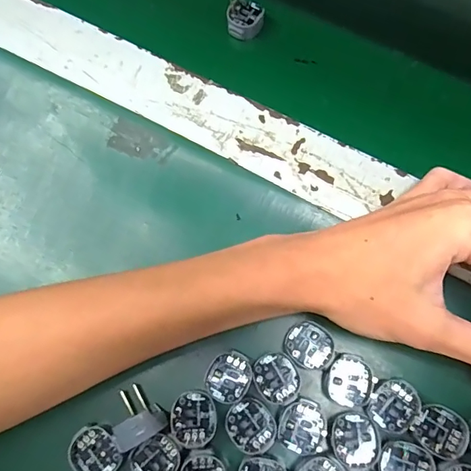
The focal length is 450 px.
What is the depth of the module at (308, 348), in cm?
25.7
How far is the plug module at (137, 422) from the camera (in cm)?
24.3
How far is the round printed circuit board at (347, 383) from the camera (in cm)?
25.1
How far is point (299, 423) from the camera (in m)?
0.24
